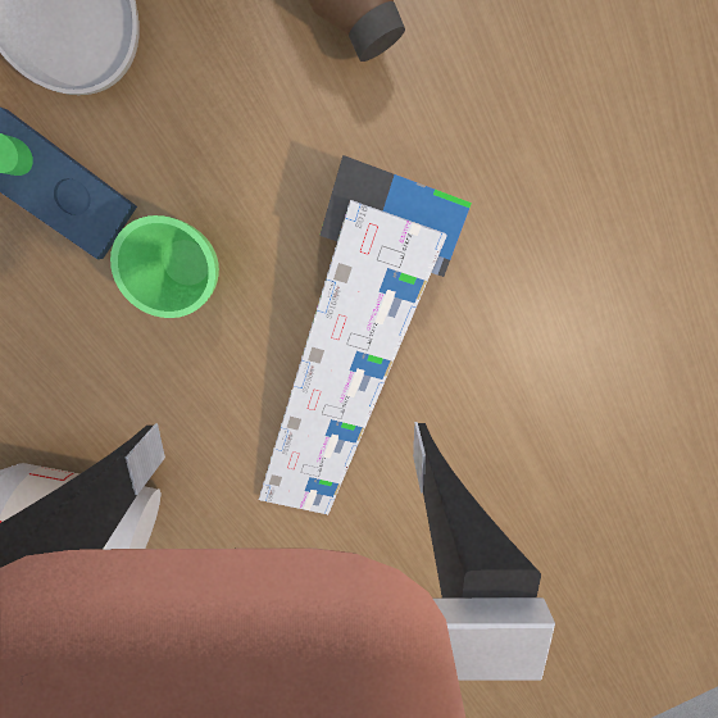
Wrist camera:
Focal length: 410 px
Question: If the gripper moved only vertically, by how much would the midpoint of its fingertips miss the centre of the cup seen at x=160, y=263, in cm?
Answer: 9

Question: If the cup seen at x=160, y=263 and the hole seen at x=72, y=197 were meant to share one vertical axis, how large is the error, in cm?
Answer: 8

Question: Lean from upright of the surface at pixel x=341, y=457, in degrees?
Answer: 79

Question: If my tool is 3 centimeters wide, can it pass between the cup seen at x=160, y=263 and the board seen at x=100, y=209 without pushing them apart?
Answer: No

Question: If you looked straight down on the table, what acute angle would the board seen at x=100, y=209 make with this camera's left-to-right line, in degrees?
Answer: 39

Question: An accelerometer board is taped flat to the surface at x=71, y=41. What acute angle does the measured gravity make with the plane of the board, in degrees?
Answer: 90

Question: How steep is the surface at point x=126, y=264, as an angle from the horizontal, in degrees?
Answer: 84

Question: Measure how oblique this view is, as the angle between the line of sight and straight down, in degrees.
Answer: 18

